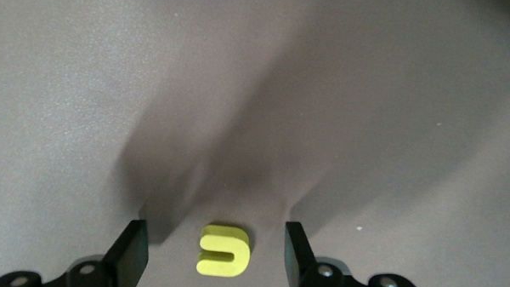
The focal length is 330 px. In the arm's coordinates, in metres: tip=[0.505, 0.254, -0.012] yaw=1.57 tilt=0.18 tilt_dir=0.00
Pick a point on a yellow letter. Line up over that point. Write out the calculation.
Yellow letter: at (223, 257)
Where the gripper would land: (218, 236)
Offset right in the picture ~ 0.003 m
Offset up in the picture ~ -0.005 m
Picture right, in the arm's axes = (cos(yaw), sin(yaw)) = (cos(1.57), sin(1.57)) = (0.001, 1.000)
Picture up, in the arm's axes = (-sin(yaw), cos(yaw)) = (-1.000, 0.001)
Move = offset right * picture right + offset up * picture up = 0.003 * (0.001, 1.000) + (-0.005) * (-1.000, 0.001) = (0.005, 0.003) m
New position = tip + move = (0.505, 0.254) + (0.005, 0.003) = (0.510, 0.257) m
Distance to move = sqrt(0.005**2 + 0.003**2) = 0.006 m
Lined up before moving (within 0.02 m)? 0.006 < 0.02, so yes
